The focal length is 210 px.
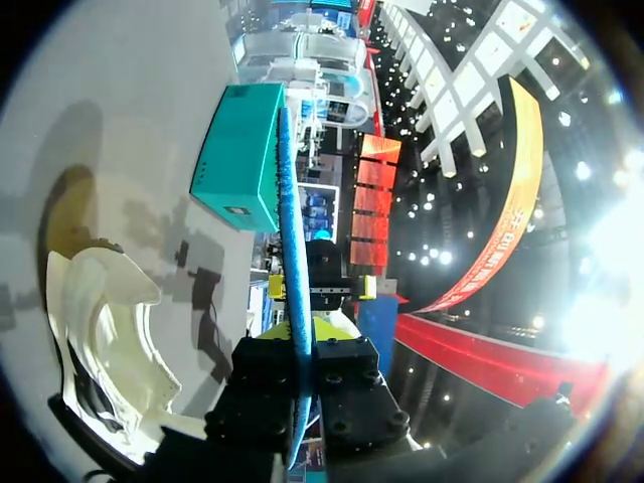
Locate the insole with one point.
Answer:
[290, 242]

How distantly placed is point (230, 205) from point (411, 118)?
26.261ft

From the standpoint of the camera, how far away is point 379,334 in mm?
2288

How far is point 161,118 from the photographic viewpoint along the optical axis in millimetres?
210

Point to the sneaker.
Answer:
[107,327]

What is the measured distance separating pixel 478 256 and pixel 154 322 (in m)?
5.25

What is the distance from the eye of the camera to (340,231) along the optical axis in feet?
22.28

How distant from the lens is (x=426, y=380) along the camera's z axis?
4.12m

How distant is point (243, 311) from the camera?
2.708ft

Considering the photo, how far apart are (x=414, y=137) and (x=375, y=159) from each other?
1.61 m

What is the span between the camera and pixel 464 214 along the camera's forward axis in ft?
13.91

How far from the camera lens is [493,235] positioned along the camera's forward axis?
125.62 inches

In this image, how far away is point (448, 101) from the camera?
4.06 m

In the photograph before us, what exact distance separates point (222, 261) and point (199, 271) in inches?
5.76

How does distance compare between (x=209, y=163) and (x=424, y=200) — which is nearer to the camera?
(x=209, y=163)

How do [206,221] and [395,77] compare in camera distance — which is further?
[395,77]

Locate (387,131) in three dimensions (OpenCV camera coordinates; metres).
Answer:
(2.676, -4.057, 6.818)

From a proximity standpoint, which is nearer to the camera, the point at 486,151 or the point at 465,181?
the point at 486,151

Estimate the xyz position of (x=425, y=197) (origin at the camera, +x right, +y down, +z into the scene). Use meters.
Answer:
(3.219, -1.272, 5.590)
